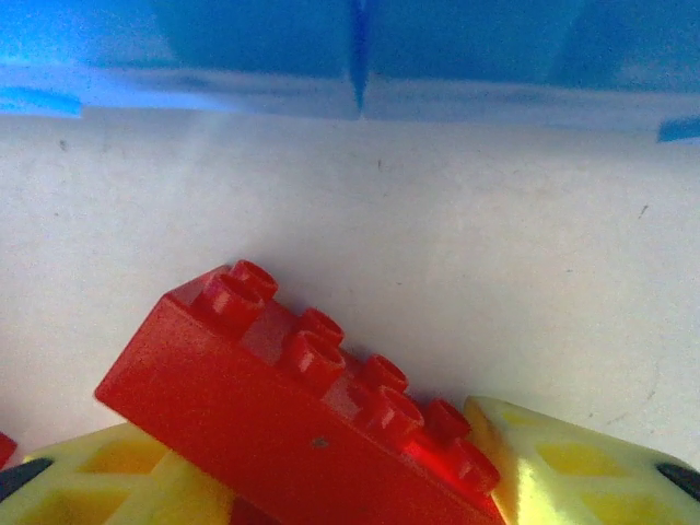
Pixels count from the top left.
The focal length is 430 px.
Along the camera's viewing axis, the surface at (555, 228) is 85 millimetres out.
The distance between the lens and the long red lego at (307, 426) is 64 millimetres.
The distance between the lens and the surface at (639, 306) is 88 millimetres.
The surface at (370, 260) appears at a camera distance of 88 millimetres.
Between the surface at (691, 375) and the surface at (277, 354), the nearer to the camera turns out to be the surface at (277, 354).
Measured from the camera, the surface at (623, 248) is 85 millimetres away.
